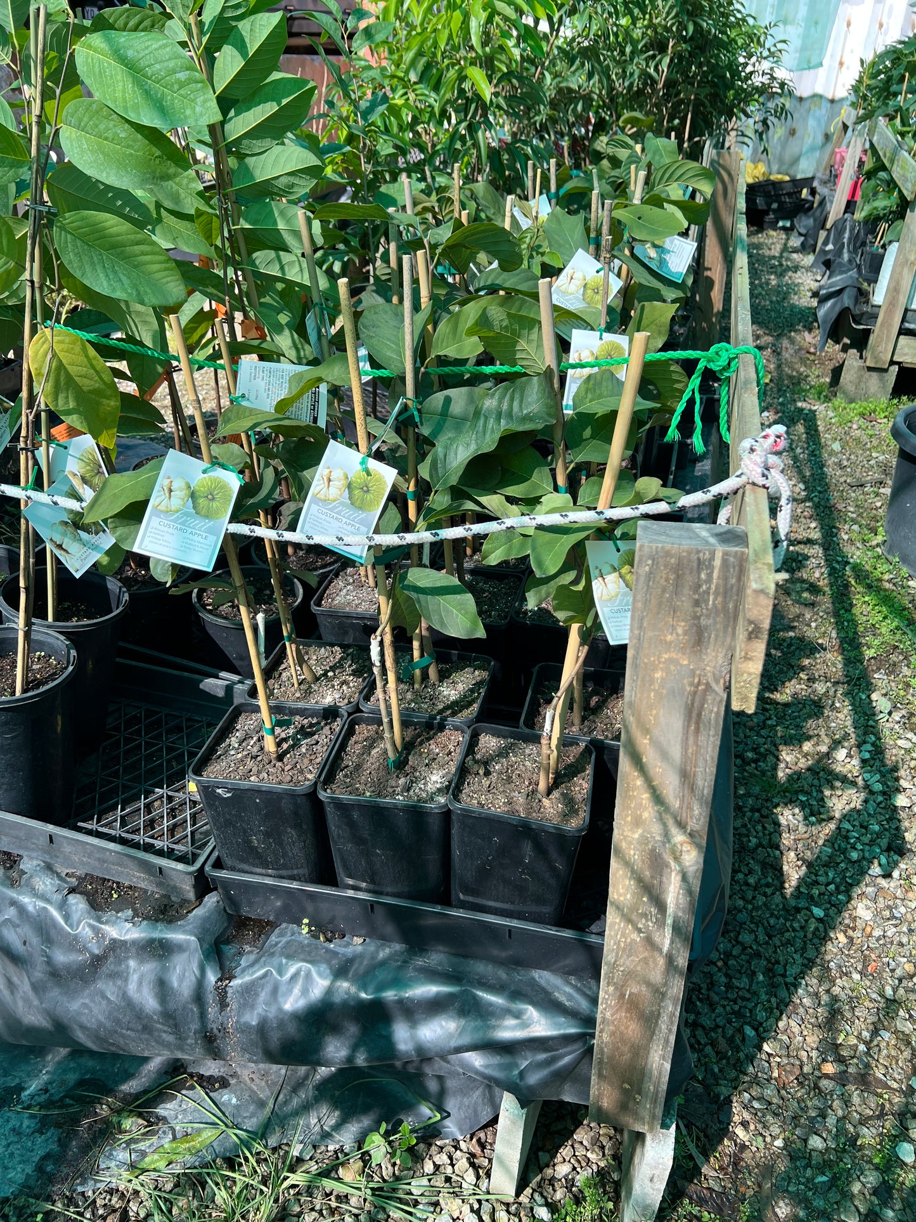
Query: Compute the depth of the black plastic tray near <408, 923> in camera coordinates.
Options: 72.3 inches | 202.6 inches | 121.0 inches | 43.1 inches
Result: 43.1 inches
Query: How long is the black plastic pot near <512, 850> from one end to the other?
Options: 7.5 inches | 3.5 inches
Result: 7.5 inches
Query: the printed plant tag near <187, 512>, width
Options: 32.4 inches | 7.6 inches | 3.7 inches | 15.7 inches
Result: 3.7 inches
Query: Is the black plastic pot near <512, 850> more than 10 inches in width?
Options: Yes | No
Result: No
Query: In the real world, how wide is the wooden stake near <227, 549>?
Result: 0.5 inches
